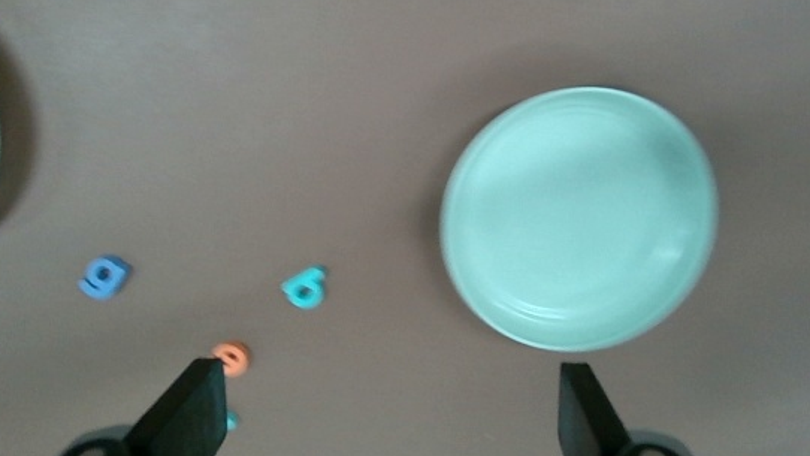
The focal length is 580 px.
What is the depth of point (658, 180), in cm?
43.0
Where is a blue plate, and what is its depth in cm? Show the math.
Position in the image: (579, 207)
Opposite edges: (441, 219), (716, 219)
Size in pixels = 716 - 441 = 275 px
Real size ≈ 20.2 cm
Depth = focal length · real size / size in pixels = 580 · 20.2 / 275 = 42.6 cm
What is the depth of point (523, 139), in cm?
41.9
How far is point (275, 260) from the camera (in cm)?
43.5
